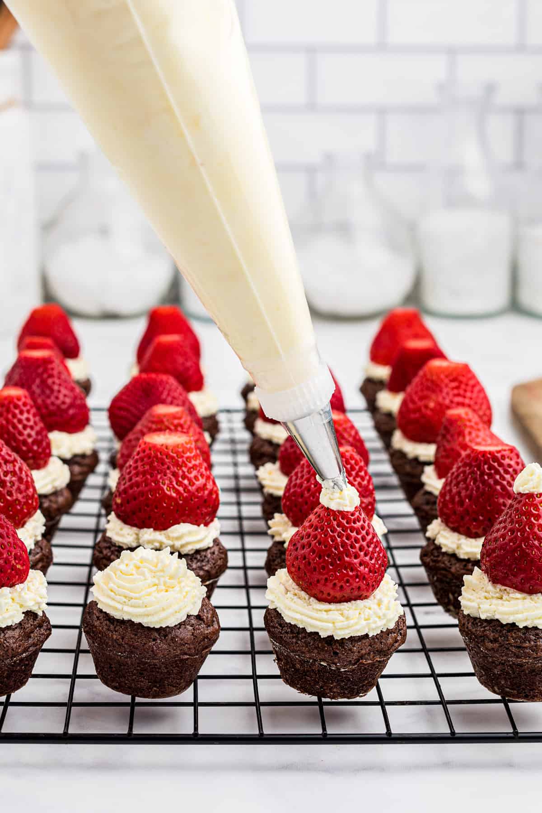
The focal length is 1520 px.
Q1. In the real world, how long is the whipped cream swirl at 337,612?
A1. 4.7 centimetres.

Q2. Judging from the image, how far is the whipped cream swirl at 337,612 from the strawberry at 165,484?
A2. 8.9 centimetres.

Q3. Could a parallel gripper set to 5 centimetres close around the strawberry at 165,484? Answer yes or no.
A3. Yes.

Q4. Tell me the width of the brownie bite with frosting at 149,624 in the real world.
A4. 4.6 centimetres.

Q5. Find the depth of the strawberry at 165,484.
A5. 56.4 centimetres.

Q6. I want to know how far the brownie bite with frosting at 149,624 is from the camera.
A6. 51.3 centimetres.

